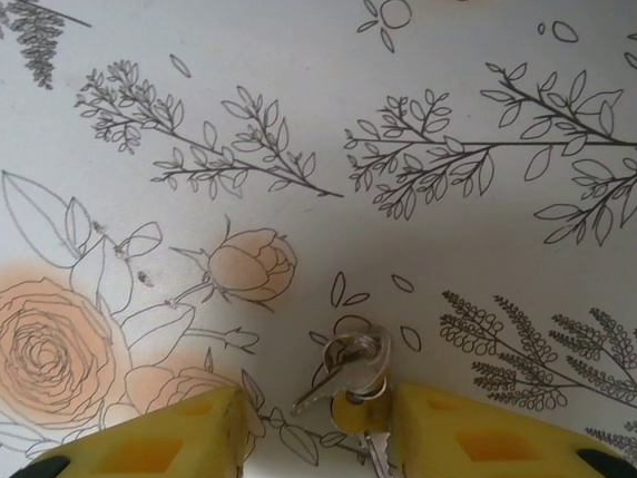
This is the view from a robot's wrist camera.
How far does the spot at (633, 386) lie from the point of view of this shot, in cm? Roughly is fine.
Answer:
9
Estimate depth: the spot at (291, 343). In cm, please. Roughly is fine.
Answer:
10
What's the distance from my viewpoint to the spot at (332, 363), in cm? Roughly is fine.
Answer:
10
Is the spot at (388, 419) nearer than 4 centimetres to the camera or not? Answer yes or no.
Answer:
no
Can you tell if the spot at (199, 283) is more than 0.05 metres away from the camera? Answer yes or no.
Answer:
yes
